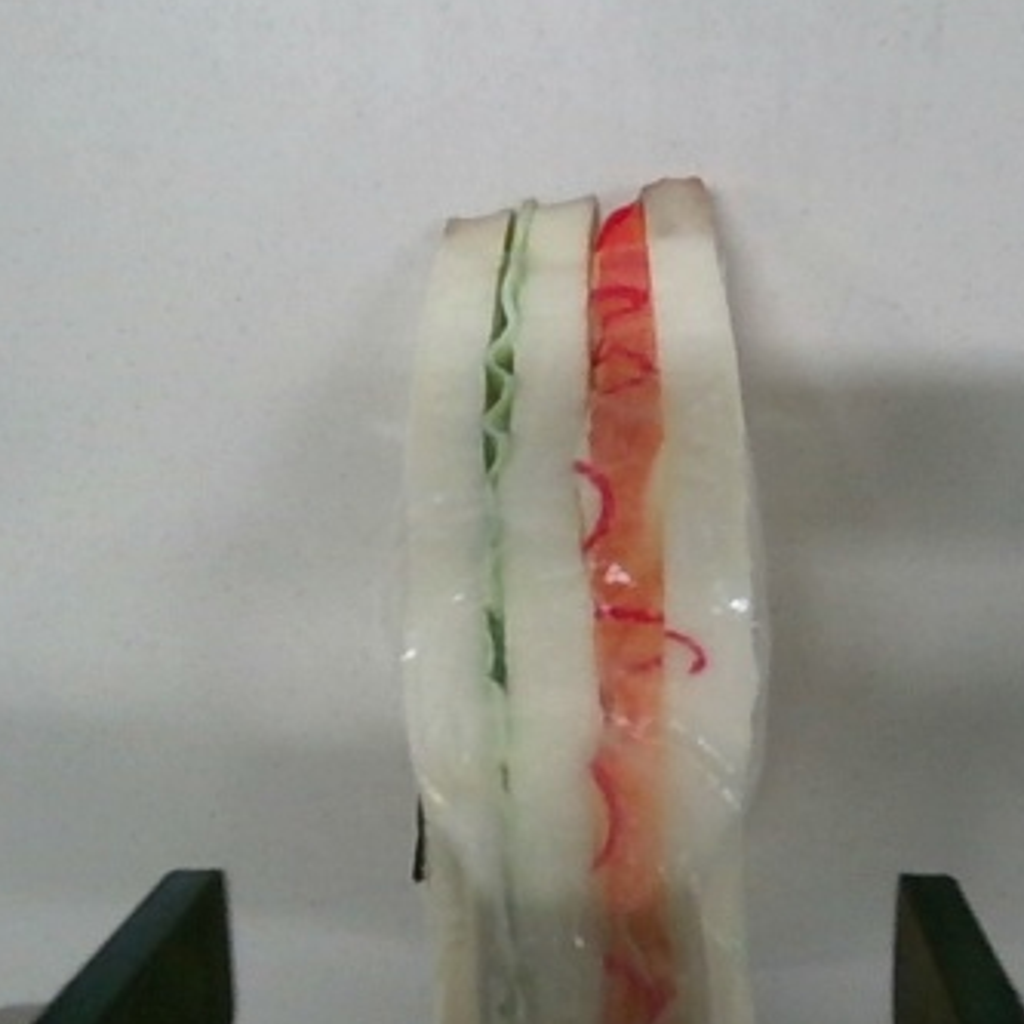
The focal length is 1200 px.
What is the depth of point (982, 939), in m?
0.129
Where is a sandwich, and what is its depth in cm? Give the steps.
Position in the image: (582, 684)
Edge pixels: (404, 707), (761, 707)
Size in pixels = 761 - 404 = 357 px
Physical size ≈ 4.7 cm
Depth = focal length × physical size / size in pixels = 1200 × 4.7 / 357 = 15.8 cm
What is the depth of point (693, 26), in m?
0.199
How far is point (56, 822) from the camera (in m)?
0.241
